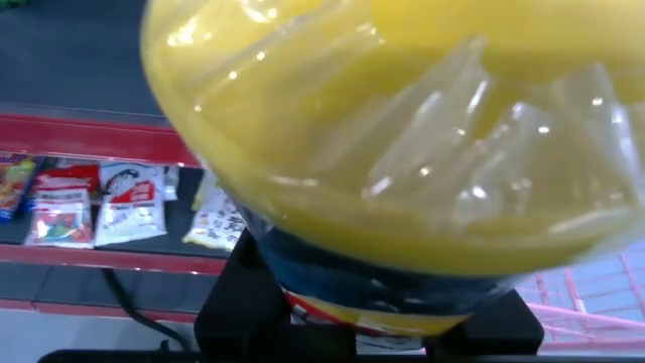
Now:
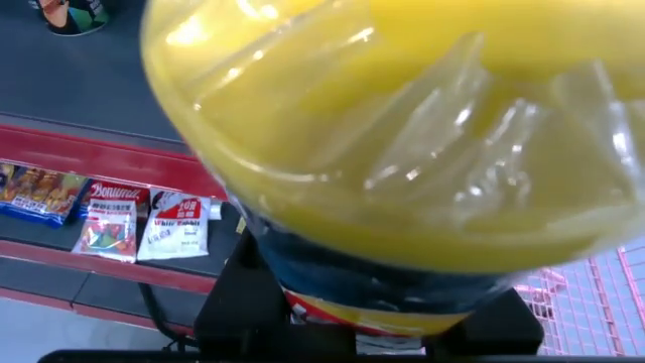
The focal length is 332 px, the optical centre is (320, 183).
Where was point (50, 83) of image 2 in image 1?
out of view
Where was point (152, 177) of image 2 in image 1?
[86, 147]
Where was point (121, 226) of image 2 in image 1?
[74, 215]
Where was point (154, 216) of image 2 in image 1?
[108, 201]
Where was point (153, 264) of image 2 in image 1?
[113, 248]
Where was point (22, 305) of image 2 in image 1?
out of view
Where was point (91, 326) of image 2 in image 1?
[59, 323]
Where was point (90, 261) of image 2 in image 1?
[46, 252]
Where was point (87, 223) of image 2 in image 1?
[37, 215]
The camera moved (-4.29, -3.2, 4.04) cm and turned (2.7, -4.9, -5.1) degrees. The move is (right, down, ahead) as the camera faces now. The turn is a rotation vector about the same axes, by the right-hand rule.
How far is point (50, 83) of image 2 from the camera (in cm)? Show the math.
In image 1: out of view, so can't triangulate
Depth by eye ≈ 31.9 cm
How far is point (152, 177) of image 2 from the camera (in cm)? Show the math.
In image 1: (86, 147)
Lens distortion: small
Without the rotation = (86, 147) rotated by (-2.7, 4.9, 5.1) degrees = (130, 146)
Parallax in y = 146 - 177 = -31 px
Pixels from centre = 146 - 183 = -37 px
Depth = (focal length * move down - pixels from centre * move ahead) / parallax = (332 * (-3.2) - (-37) * 4.04) / (-31) = (-1062.4 - (-149.48)) / (-31) = -912.92 / (-31) = 29.4 cm
